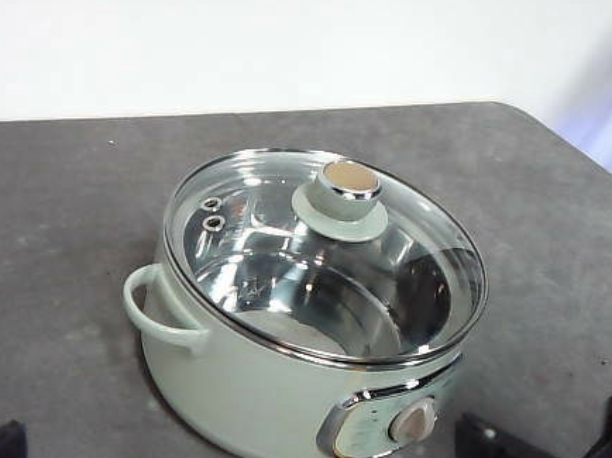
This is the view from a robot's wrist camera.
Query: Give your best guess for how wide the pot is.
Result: 23 centimeters
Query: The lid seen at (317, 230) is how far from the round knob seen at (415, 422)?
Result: 14 centimeters
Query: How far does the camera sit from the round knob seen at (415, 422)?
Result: 43 centimeters
